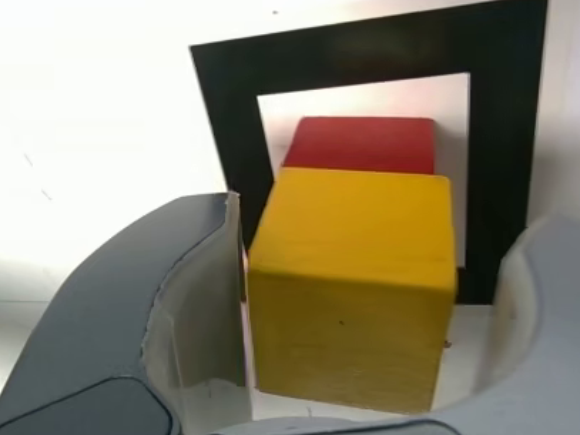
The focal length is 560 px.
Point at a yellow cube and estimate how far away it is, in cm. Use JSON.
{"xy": [352, 256], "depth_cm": 11.1}
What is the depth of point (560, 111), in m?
0.153
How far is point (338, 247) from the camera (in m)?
0.114
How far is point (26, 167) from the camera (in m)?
0.218
